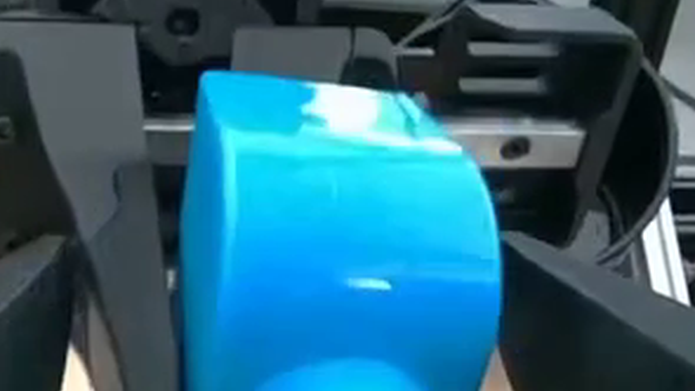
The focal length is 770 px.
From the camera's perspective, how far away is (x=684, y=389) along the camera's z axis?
7.7cm

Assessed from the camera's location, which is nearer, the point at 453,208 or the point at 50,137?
the point at 453,208

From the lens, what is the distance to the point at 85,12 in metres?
0.15

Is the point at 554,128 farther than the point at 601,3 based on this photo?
No

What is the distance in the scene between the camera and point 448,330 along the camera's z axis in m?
0.09

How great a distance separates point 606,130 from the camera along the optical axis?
0.17m

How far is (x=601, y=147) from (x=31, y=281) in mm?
127

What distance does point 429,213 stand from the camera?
0.09 metres

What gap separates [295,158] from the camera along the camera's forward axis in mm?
89

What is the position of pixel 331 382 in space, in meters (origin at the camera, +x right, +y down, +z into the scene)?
(-0.002, 0.019, 0.082)

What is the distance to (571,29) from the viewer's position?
0.530 feet

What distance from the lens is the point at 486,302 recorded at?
0.289 ft

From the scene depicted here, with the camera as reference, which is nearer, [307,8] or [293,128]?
[293,128]

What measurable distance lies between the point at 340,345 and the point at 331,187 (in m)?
0.02

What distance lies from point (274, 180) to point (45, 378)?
0.04 metres

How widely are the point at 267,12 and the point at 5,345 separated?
10.8 cm

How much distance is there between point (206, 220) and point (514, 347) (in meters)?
0.04

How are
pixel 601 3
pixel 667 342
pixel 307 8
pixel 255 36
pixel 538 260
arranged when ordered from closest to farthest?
pixel 667 342 < pixel 538 260 < pixel 255 36 < pixel 307 8 < pixel 601 3

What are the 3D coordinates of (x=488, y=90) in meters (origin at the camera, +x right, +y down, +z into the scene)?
(0.029, -0.023, 0.170)

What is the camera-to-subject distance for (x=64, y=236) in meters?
0.10

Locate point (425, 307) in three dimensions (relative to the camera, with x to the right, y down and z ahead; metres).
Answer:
(0.008, 0.012, 0.086)

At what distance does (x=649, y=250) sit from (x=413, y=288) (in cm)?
37.8

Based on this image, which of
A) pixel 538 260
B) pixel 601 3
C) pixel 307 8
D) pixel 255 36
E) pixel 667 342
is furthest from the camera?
pixel 601 3
